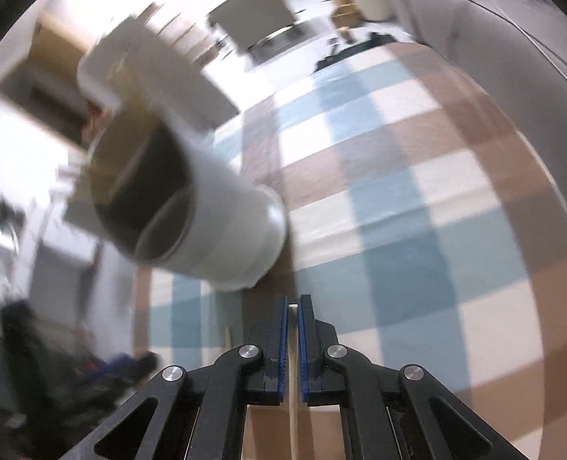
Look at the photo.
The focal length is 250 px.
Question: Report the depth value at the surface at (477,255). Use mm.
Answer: about 159 mm

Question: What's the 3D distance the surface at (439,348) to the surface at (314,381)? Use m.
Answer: about 0.147 m

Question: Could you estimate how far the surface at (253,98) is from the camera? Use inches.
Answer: about 45.2 in

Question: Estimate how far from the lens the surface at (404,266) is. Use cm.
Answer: about 19.2 cm

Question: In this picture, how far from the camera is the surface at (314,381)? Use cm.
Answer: about 6.8 cm

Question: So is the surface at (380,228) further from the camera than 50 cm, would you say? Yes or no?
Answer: no

